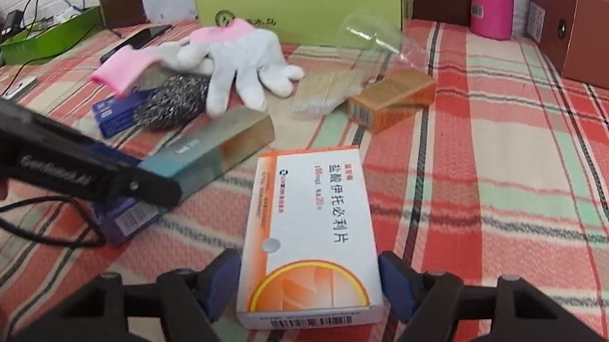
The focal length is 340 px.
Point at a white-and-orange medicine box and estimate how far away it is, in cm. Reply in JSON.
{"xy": [314, 234], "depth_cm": 14.8}
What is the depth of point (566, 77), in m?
0.31
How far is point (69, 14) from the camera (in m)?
0.66
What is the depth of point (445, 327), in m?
0.07
